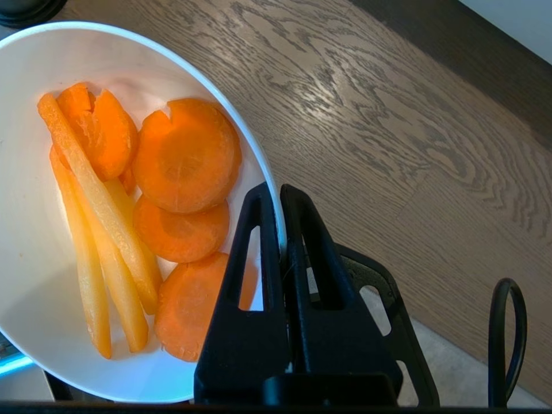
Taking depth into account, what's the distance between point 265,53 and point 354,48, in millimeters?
161 millimeters
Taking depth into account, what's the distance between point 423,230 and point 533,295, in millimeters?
260 millimeters
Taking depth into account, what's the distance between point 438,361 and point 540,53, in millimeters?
600 millimeters
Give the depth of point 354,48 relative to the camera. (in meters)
0.679 meters
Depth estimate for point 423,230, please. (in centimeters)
73.0 centimeters
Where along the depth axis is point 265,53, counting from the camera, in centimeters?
67.8 centimeters
